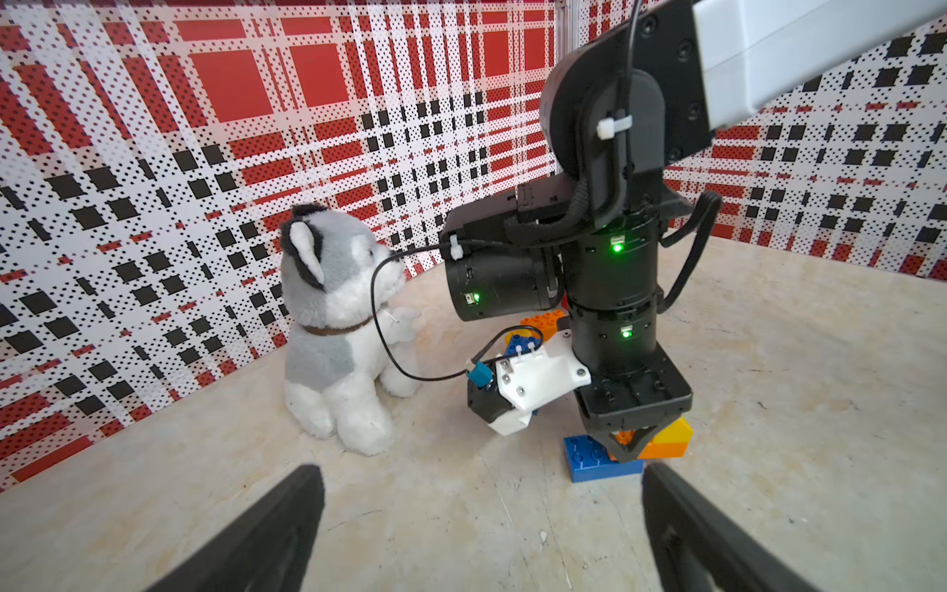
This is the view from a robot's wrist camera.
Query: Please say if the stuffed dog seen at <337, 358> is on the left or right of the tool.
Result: Left
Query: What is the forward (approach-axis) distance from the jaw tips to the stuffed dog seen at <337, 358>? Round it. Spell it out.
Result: Twenty centimetres
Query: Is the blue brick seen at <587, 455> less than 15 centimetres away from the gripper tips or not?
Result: No
